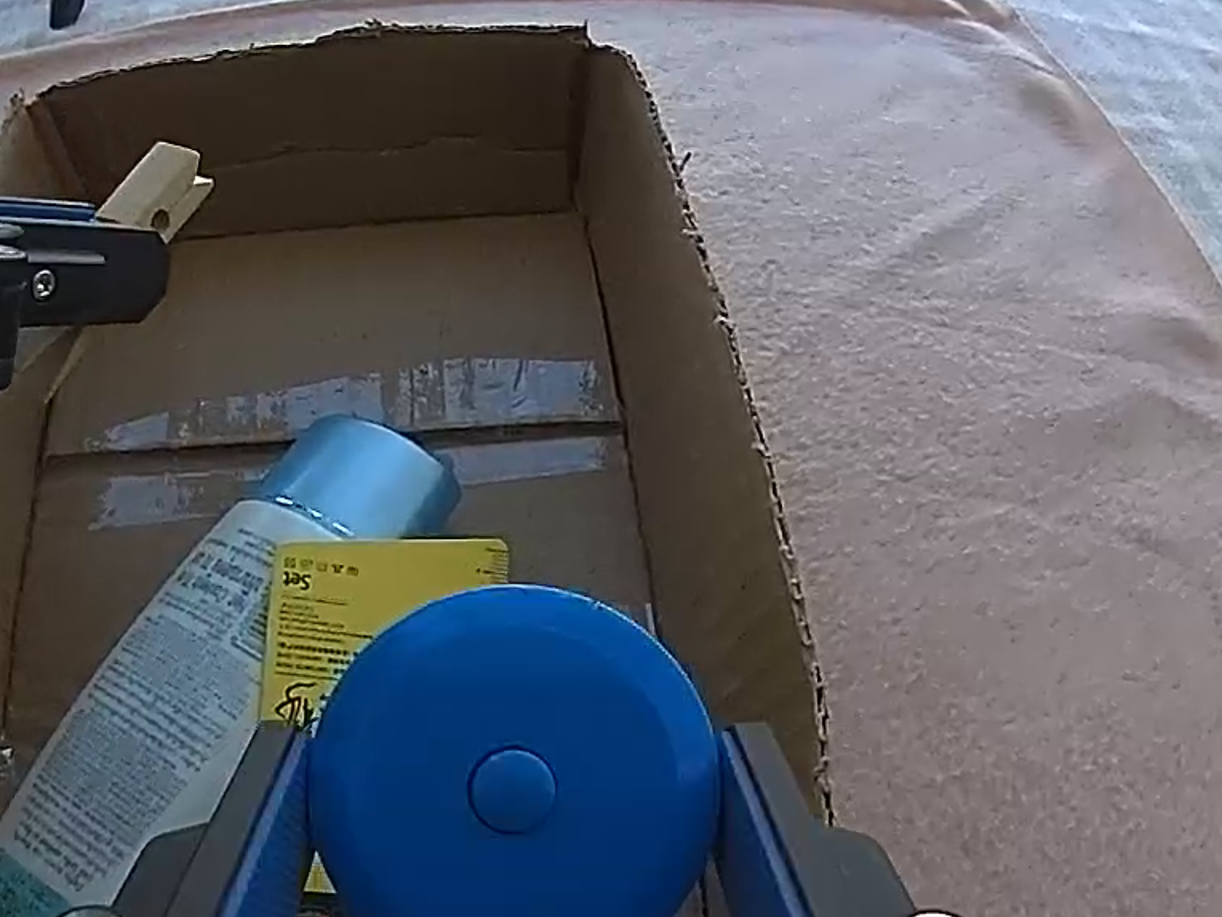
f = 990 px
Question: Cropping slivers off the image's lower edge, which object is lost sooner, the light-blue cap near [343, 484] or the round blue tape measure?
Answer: The round blue tape measure

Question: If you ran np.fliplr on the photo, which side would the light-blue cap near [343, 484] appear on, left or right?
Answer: Right

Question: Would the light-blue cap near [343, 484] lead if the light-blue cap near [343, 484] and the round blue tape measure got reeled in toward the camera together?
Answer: No

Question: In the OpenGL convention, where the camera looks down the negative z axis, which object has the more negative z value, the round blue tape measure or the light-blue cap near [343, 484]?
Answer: The light-blue cap

